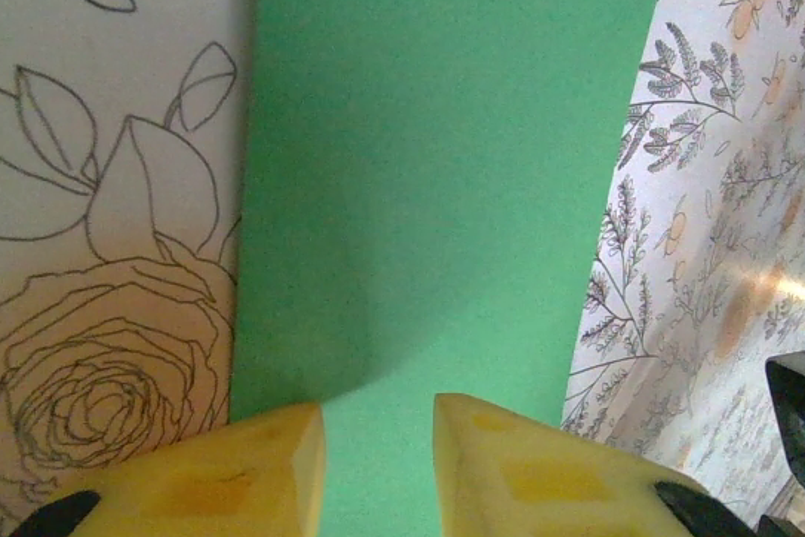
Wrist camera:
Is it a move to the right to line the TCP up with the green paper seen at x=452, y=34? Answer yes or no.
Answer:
Yes.
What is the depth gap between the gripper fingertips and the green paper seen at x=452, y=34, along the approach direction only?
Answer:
Approx. 2 centimetres.
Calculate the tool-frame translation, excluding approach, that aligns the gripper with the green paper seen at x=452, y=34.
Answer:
Right: 1 centimetre, then up: 6 centimetres.
